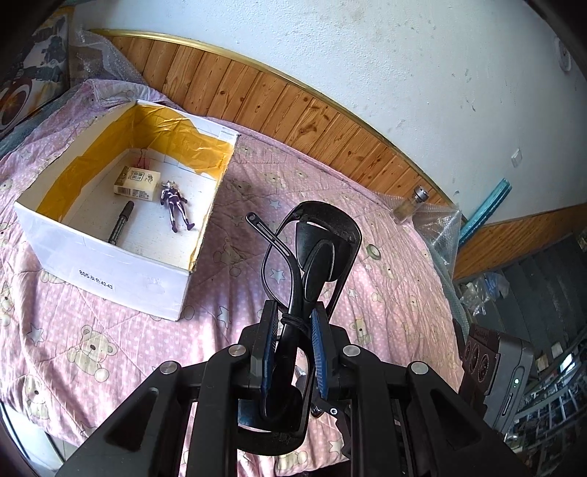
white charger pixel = Not visible.
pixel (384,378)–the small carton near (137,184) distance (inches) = 16
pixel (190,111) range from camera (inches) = 22
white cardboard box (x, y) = (121,272)
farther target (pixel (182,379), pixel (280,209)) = pixel (280,209)
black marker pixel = (121,222)
